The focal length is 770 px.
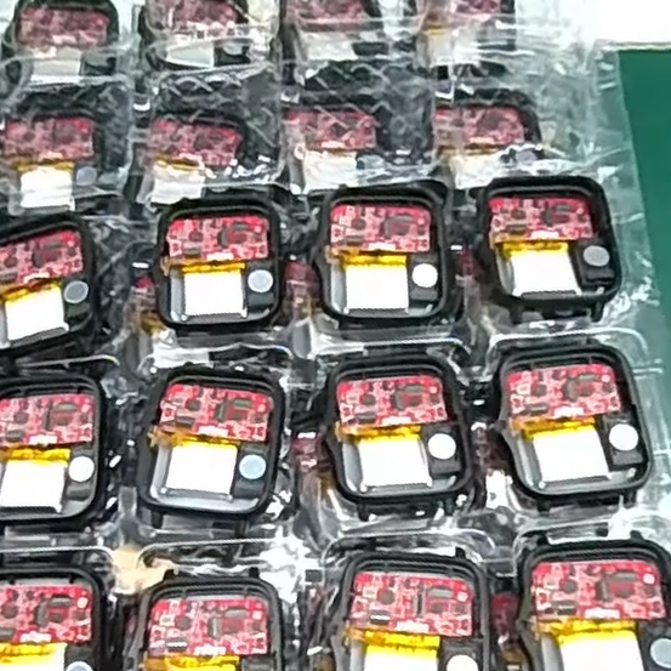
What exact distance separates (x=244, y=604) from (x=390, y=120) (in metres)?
0.166

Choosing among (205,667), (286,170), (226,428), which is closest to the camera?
(205,667)

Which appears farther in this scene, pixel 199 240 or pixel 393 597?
pixel 199 240

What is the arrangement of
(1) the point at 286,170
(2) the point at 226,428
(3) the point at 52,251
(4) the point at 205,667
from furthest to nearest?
(1) the point at 286,170 → (3) the point at 52,251 → (2) the point at 226,428 → (4) the point at 205,667

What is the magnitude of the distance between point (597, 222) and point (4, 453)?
0.186 meters

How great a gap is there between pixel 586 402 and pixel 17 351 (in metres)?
0.164

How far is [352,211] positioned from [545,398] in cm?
8.0

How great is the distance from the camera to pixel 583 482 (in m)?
0.213

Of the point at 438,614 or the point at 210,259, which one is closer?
the point at 438,614

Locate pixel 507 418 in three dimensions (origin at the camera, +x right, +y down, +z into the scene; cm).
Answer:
(4.7, 2.4, 21.7)

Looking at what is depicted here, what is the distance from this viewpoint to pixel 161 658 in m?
0.182

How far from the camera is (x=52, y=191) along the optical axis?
26.0cm

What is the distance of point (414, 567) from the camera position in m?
0.198

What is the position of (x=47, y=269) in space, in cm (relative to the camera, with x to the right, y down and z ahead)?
(-8.7, -1.9, 23.1)

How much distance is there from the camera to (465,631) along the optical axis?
0.616 ft

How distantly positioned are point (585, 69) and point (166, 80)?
0.456ft

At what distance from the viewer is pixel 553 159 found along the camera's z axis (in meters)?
0.264

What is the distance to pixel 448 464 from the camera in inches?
8.26

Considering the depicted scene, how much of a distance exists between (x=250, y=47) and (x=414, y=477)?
0.172 metres

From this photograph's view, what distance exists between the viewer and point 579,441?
8.56 inches

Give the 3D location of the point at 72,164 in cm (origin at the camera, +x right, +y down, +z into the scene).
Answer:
(-9.1, -5.7, 26.8)

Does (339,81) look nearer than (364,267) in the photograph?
No

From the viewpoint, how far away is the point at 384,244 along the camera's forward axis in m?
0.241
